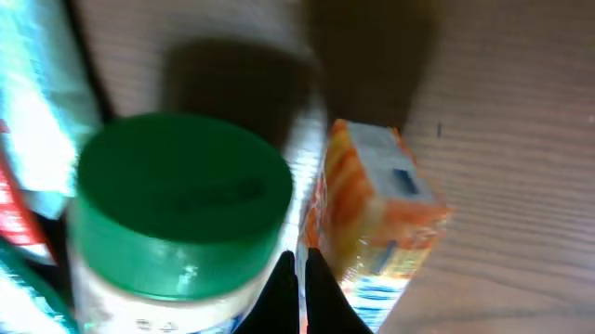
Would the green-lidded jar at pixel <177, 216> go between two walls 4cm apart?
nope

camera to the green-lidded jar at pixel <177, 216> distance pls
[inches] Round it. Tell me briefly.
The green-lidded jar at pixel <177, 216> lies at roughly 3in from the camera.

